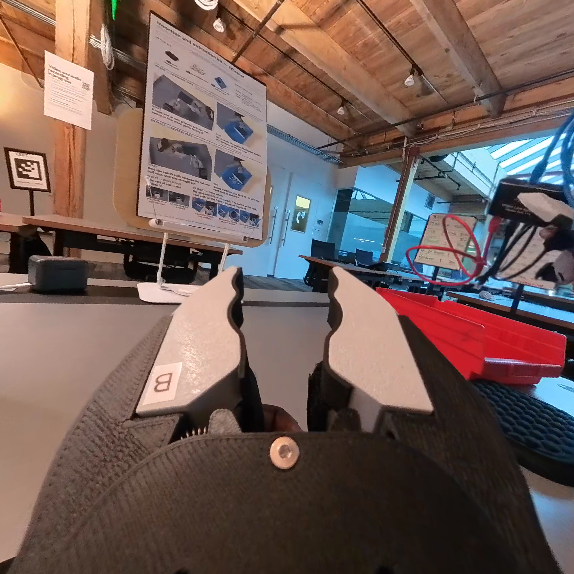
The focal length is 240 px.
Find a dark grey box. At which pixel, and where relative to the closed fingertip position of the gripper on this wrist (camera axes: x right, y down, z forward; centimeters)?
[57, 273], offset (-41.5, -1.5, 29.3)

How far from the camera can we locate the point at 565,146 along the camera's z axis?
27.4 cm

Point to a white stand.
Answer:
[163,258]

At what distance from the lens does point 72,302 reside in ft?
1.355

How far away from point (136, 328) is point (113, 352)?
78mm

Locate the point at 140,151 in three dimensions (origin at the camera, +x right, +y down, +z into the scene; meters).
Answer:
(-0.289, -0.268, 0.475)

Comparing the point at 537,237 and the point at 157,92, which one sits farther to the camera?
the point at 537,237

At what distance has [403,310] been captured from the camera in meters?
0.537

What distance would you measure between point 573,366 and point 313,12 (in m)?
4.058

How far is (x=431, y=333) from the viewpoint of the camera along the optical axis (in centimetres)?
46.5

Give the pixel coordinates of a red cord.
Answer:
(447, 254)

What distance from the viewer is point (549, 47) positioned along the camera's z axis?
2609 mm

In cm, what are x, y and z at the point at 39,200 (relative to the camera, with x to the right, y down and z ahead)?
(-453.8, -158.8, 441.8)

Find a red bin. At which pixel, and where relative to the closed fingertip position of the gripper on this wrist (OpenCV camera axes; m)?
(472, 338), offset (0.303, 0.094, 0.249)

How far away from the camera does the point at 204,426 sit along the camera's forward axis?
6.6 centimetres

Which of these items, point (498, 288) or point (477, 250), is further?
point (498, 288)

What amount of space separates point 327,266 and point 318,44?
8.971 feet

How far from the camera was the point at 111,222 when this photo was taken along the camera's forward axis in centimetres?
488.2

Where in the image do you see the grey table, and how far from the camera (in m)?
(77,341), 0.301 m

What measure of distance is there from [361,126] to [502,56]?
95.07 inches

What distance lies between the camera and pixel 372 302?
9.7 cm

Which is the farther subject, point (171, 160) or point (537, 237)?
point (537, 237)

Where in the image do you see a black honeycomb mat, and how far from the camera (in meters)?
(528, 425), 0.276 meters
